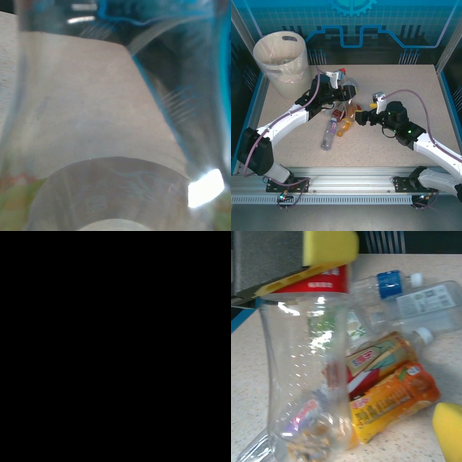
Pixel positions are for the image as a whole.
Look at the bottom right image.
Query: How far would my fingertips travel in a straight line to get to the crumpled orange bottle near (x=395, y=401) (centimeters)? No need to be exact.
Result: ~20 cm
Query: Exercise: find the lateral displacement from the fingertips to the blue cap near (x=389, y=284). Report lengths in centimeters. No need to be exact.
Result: right 13 cm
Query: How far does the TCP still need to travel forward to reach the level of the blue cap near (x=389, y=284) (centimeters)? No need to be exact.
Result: ~37 cm
